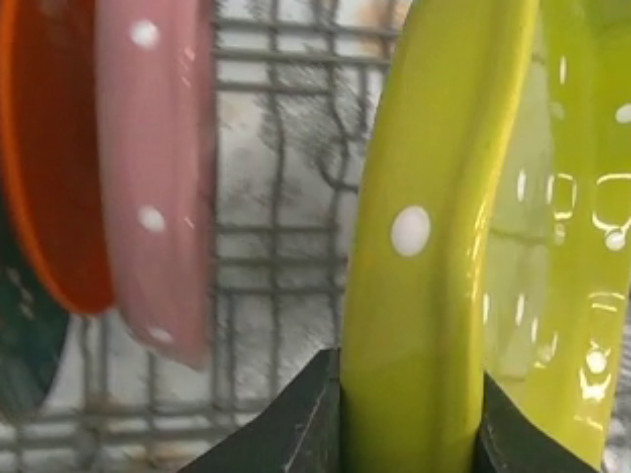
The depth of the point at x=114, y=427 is 37.8 cm.
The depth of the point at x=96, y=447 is 37.5 cm.
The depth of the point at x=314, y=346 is 39.6 cm.
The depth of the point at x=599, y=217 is 24.5 cm.
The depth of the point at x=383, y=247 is 11.2 cm.
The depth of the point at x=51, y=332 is 31.7 cm.
